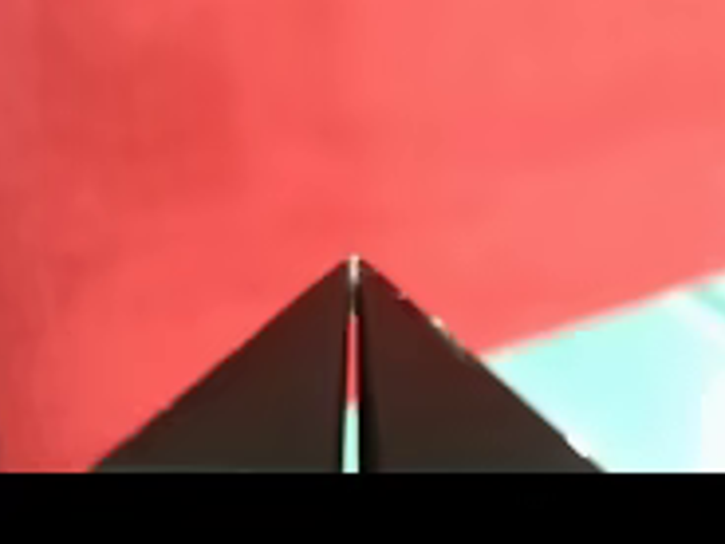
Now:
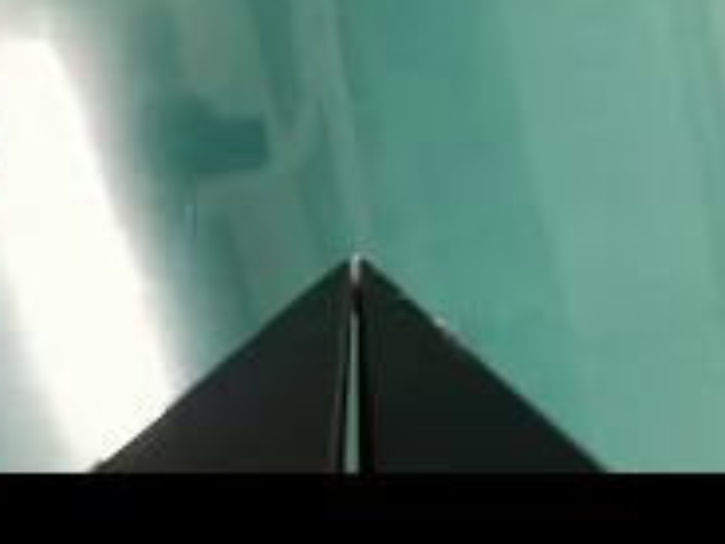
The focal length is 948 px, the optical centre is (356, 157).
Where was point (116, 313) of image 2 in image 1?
out of view
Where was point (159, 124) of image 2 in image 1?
out of view
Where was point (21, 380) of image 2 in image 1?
out of view
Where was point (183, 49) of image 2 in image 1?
out of view
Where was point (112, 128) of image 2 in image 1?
out of view
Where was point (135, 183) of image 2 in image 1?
out of view
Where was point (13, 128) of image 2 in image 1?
out of view
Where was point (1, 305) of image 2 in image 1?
out of view
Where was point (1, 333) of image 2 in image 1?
out of view
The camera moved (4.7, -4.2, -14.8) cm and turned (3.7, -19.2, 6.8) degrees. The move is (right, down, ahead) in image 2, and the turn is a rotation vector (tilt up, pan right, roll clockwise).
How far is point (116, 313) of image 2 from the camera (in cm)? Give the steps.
Match in image 1: out of view, so can't triangulate
Estimated depth ≈ 38.1 cm
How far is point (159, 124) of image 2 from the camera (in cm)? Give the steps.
Match in image 1: out of view, so can't triangulate
Estimated depth ≈ 37.0 cm
